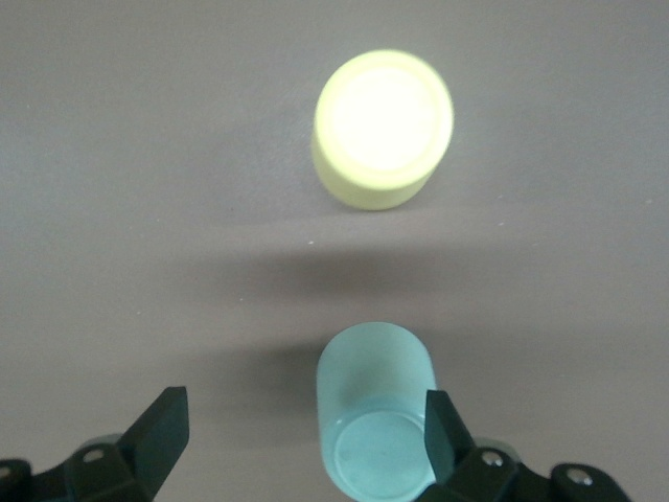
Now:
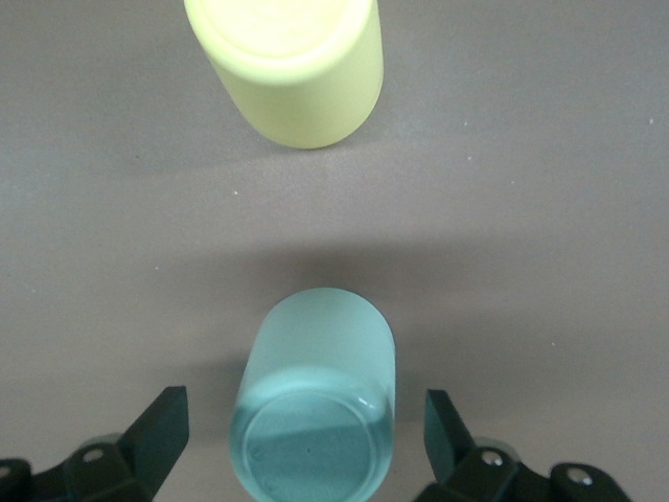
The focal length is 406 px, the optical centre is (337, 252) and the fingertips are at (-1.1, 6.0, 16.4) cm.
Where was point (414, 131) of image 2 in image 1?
[458, 200]
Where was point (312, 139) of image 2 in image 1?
[377, 206]
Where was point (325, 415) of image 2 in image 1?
[394, 426]
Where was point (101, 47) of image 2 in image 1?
[211, 120]
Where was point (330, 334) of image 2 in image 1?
[388, 361]
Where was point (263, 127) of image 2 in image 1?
[342, 196]
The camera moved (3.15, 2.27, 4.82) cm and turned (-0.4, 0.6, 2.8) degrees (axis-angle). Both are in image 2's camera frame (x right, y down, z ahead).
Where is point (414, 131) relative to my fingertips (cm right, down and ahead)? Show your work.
Same point in image 1: (458, 200)
Lens distortion: small
Corrected for the turn = (458, 200) rotated by (0.4, -0.6, -2.8) degrees = (451, 192)
Shift in y = 192 - 131 = 61 px
Pixels from centre = 192 - 252 = -60 px
Depth = (focal length × move down - pixels from centre × move ahead) / shift = (406 × 2.27 - (-60) × 4.82) / 61 = (921.62 - (-289.2)) / 61 = 1210.82 / 61 = 19.8 cm
Right of the camera = (x - centre x) × depth / focal length = (414 - 337) × 19.8 / 406 = 3.8 cm
Down from the camera = (y - centre y) × depth / focal length = (131 - 252) × 19.8 / 406 = -5.9 cm
From the fingertips = (right, down, depth) - fingertips = (3.8, -5.9, 19.8) - (-1.1, 6.0, 16.4) = (4.9, -11.9, 3.4) cm
Would closing now pinch that exact spot? no
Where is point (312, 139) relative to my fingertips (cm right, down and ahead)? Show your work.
Same point in image 1: (377, 206)
Lens distortion: small
Corrected for the turn = (377, 206) rotated by (0.4, -0.6, -2.8) degrees = (370, 201)
Shift in y = 201 - 139 = 62 px
Pixels from centre = 201 - 252 = -51 px
Depth = (focal length × move down - pixels from centre × move ahead) / shift = (406 × 2.27 - (-51) × 4.82) / 62 = (921.62 - (-245.82)) / 62 = 1167.44 / 62 = 18.8 cm
Right of the camera = (x - centre x) × depth / focal length = (312 - 337) × 18.8 / 406 = -1.2 cm
Down from the camera = (y - centre y) × depth / focal length = (139 - 252) × 18.8 / 406 = -5.2 cm
From the fingertips = (right, down, depth) - fingertips = (-1.2, -5.2, 18.8) - (-1.1, 6.0, 16.4) = (-0.1, -11.2, 2.4) cm
Would closing now pinch that exact spot? no
